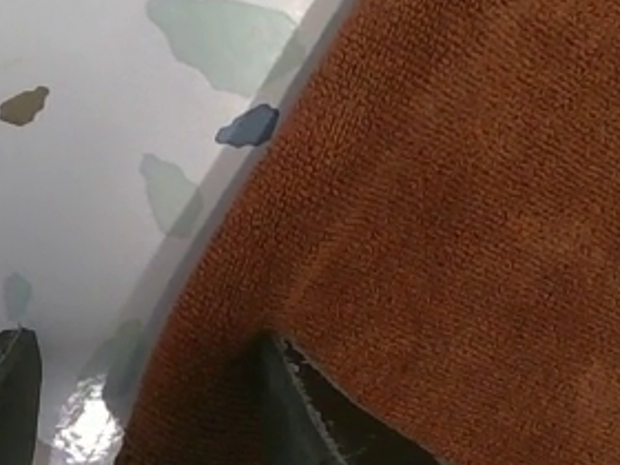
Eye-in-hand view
camera depth of point 461,297 = 6.4 inches
point 326,107 depth (from camera) = 5.6 inches
lens-to-point 610,14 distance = 6.1 inches
point 160,1 range from camera = 5.4 inches
depth to point 63,204 = 5.6 inches
